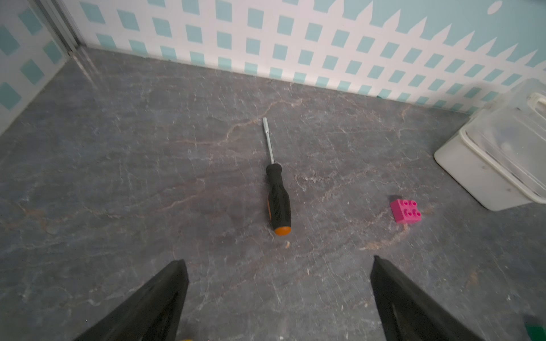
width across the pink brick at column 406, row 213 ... 3.8 cm
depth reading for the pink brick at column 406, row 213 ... 29.3 cm
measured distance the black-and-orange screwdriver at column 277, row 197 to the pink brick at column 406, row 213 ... 20.4 cm
